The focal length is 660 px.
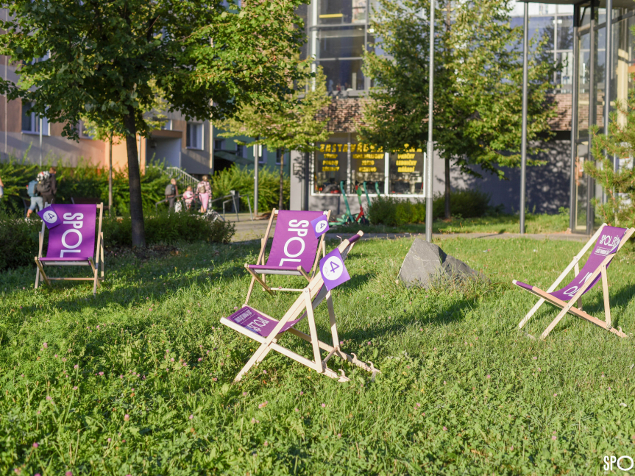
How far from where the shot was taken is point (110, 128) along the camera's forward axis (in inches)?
476

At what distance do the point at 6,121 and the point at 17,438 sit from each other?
26.2 metres

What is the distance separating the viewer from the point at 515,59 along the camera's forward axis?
1984cm

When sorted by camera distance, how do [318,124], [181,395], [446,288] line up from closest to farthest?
[181,395] < [446,288] < [318,124]

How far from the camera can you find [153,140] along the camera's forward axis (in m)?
34.5

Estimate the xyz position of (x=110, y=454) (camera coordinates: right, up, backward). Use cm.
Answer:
(-101, -105, -323)

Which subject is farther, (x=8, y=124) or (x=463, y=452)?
(x=8, y=124)

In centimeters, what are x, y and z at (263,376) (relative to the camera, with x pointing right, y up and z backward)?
(-37, -93, -445)

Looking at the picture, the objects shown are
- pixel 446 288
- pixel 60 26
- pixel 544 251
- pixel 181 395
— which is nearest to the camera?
pixel 181 395

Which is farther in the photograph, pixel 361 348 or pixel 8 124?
pixel 8 124

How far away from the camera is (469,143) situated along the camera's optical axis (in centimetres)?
1925

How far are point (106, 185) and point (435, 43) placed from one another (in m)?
14.1

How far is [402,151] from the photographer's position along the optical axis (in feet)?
66.3

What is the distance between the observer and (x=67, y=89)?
979cm

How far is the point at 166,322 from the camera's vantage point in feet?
18.2

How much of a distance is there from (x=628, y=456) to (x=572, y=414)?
0.59 m

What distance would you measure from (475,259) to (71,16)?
705 cm

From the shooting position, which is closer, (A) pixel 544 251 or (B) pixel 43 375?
(B) pixel 43 375

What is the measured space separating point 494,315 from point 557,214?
1881 centimetres

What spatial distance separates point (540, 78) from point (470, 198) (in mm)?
4584

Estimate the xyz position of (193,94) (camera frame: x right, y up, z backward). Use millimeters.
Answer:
(-2133, 2462, -11373)

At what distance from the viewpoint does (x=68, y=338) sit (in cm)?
476

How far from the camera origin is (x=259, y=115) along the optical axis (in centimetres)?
2167
